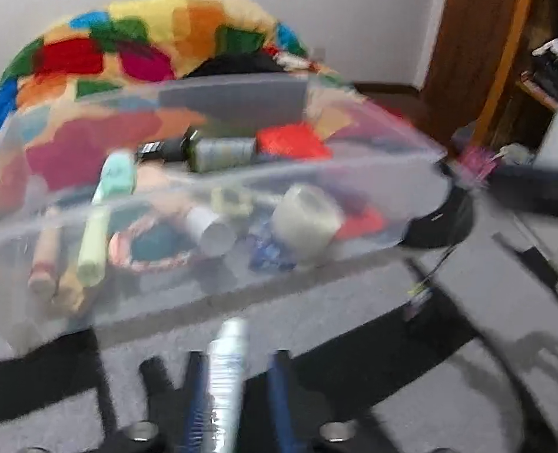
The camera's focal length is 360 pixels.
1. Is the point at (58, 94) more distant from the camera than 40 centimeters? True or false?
True.
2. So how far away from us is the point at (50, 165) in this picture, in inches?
9.5 inches.
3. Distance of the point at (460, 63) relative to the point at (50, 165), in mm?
2372 millimeters.
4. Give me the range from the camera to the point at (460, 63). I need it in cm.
192.3 centimeters.
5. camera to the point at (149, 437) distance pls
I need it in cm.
6.8 centimeters.
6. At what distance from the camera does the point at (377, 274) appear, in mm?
218 millimeters.
